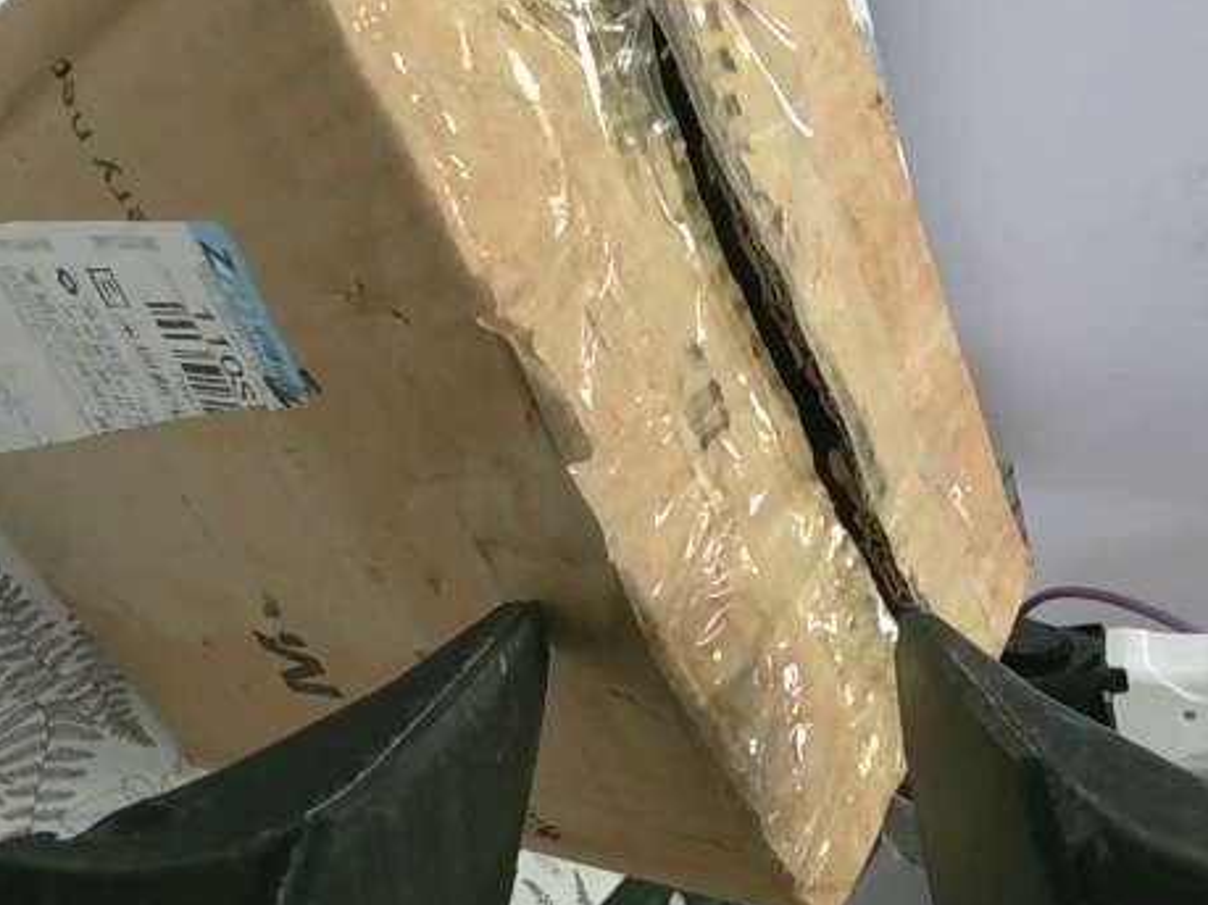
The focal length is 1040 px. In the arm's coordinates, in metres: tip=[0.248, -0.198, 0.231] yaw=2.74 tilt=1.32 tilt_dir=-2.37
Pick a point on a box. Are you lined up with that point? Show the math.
Box: pixel (356, 114)
Where the gripper would land if lowered straight down: (344, 655)
Error right in the picture ~ -0.067 m
Error up in the picture ~ 0.047 m
Picture right, in the arm's axes = (cos(yaw), sin(yaw)) = (cos(2.74), sin(2.74)) = (-0.920, 0.391)
Picture up, in the arm's axes = (-sin(yaw), cos(yaw)) = (-0.391, -0.920)
Move = error right * picture right + error up * picture up = -0.067 * (-0.920, 0.391) + 0.047 * (-0.391, -0.920) = (0.043, -0.069) m
Target = tip + move = (0.248, -0.198) + (0.043, -0.069) = (0.291, -0.267) m
Distance to move = sqrt(0.043**2 + (-0.069)**2) = 0.081 m
Lined up (within 0.02 m)? 0.081 >= 0.02, so no
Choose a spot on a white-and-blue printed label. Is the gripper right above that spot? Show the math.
White-and-blue printed label: pixel (69, 330)
Where the gripper would land if lowered straight down: (344, 655)
Error right in the picture ~ -0.052 m
Error up in the picture ~ 0.049 m
Picture right, in the arm's axes = (cos(yaw), sin(yaw)) = (cos(2.74), sin(2.74)) = (-0.920, 0.391)
Picture up, in the arm's axes = (-sin(yaw), cos(yaw)) = (-0.391, -0.920)
Move = error right * picture right + error up * picture up = -0.052 * (-0.920, 0.391) + 0.049 * (-0.391, -0.920) = (0.029, -0.065) m
Target = tip + move = (0.248, -0.198) + (0.029, -0.065) = (0.277, -0.263) m
Distance to move = sqrt(0.029**2 + (-0.065)**2) = 0.071 m
Lined up (within 0.02 m)? 0.071 >= 0.02, so no
